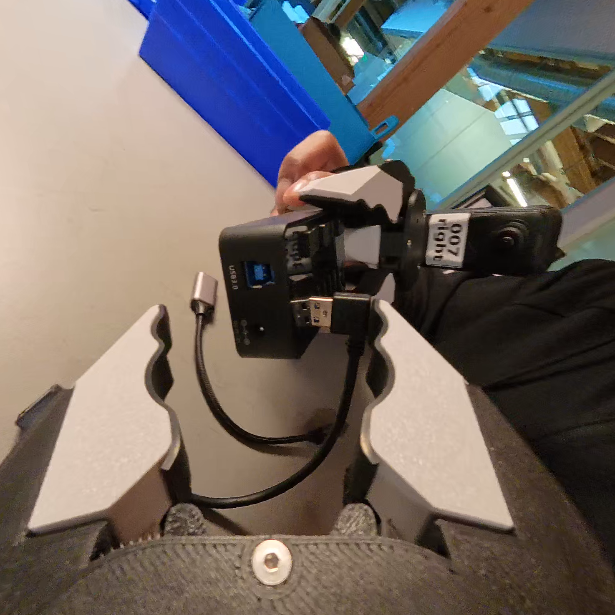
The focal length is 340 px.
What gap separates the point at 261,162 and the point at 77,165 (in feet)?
1.019

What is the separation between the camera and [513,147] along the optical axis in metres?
2.897

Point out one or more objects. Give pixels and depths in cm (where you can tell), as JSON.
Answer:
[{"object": "silver plug", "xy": [204, 288], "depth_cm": 24.2}, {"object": "black cable", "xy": [325, 448]}, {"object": "hub", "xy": [269, 286], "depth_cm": 11.6}]

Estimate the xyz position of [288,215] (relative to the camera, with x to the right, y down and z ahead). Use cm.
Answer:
(-1.0, -3.7, 14.2)

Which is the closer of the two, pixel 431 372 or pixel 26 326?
pixel 431 372

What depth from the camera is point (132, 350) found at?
95 mm

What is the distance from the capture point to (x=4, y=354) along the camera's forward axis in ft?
0.409

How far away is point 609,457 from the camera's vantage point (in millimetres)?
276

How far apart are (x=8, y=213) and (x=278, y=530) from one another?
0.738ft

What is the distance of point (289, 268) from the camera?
11.7cm

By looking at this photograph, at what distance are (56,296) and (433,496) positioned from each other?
0.183 metres

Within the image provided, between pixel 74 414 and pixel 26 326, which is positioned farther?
pixel 26 326

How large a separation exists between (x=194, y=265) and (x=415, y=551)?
0.246m

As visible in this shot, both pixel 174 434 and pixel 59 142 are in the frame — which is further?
pixel 59 142

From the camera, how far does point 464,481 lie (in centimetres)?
6.7

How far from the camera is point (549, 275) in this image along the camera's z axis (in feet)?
1.399

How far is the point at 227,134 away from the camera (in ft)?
1.573

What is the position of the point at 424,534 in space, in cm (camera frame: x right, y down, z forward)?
(2.1, 4.3, 6.2)
